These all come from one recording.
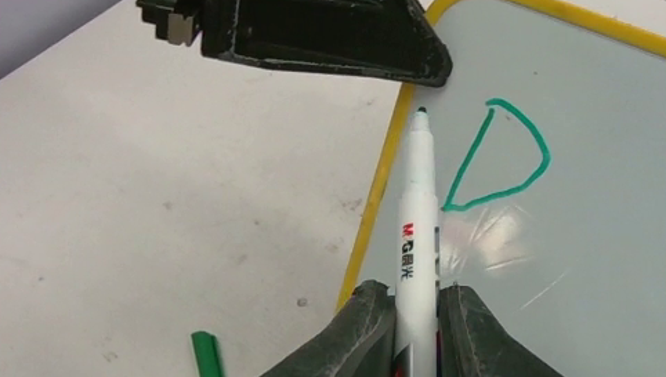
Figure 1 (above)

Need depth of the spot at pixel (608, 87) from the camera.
around 200 millimetres
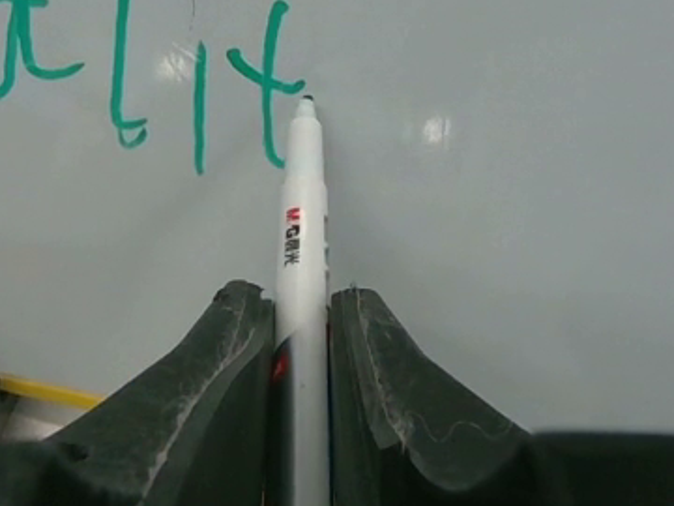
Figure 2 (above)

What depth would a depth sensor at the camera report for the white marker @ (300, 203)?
around 163 millimetres
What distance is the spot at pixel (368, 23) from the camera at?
around 189 millimetres
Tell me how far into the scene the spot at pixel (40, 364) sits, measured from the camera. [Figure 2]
around 253 millimetres
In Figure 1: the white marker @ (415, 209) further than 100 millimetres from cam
yes
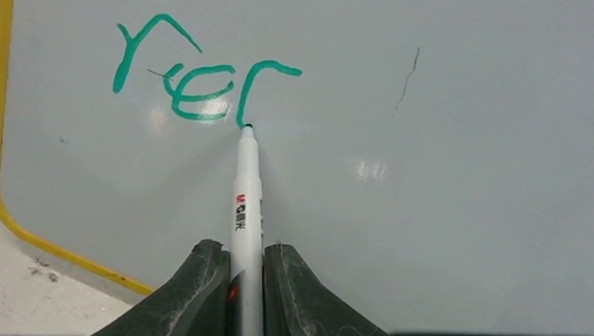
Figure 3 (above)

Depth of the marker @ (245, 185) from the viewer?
around 161 millimetres
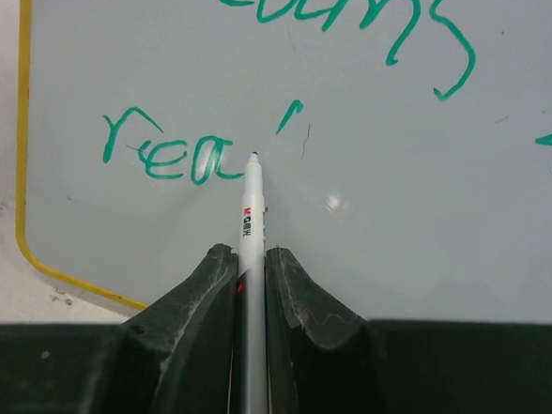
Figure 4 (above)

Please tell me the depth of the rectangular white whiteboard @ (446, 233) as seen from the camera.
around 207 millimetres
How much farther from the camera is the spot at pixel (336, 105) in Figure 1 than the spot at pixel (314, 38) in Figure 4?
343 millimetres
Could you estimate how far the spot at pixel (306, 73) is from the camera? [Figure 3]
around 181 millimetres
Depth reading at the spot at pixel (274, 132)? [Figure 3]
around 191 millimetres
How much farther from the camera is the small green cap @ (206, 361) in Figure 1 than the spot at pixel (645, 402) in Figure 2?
153 millimetres
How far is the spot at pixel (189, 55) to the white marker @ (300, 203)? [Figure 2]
around 58 millimetres
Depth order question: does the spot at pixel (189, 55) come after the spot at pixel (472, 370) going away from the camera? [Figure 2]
no
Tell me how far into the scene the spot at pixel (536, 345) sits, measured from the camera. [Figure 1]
around 229 millimetres
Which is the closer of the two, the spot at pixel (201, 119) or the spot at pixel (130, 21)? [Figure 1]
the spot at pixel (201, 119)
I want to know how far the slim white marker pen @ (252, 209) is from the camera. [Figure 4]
around 159 millimetres
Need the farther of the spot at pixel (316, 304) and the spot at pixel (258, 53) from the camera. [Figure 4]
the spot at pixel (258, 53)
